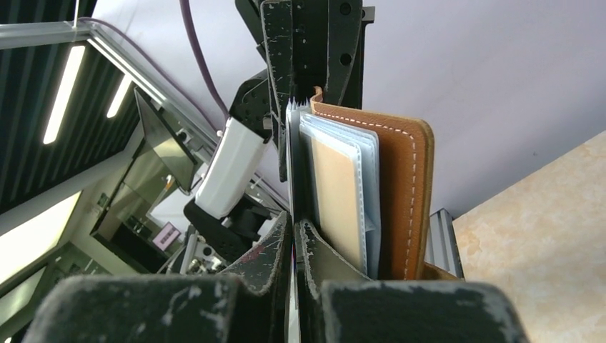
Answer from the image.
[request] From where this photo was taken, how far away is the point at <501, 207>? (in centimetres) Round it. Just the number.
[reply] 58
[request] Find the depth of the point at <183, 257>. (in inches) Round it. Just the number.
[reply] 24
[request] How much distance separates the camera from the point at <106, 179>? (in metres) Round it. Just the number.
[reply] 4.51
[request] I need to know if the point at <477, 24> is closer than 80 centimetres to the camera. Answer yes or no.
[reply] Yes.
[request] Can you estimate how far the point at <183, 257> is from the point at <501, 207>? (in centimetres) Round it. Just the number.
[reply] 62
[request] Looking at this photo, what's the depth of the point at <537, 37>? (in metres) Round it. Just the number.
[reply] 0.51
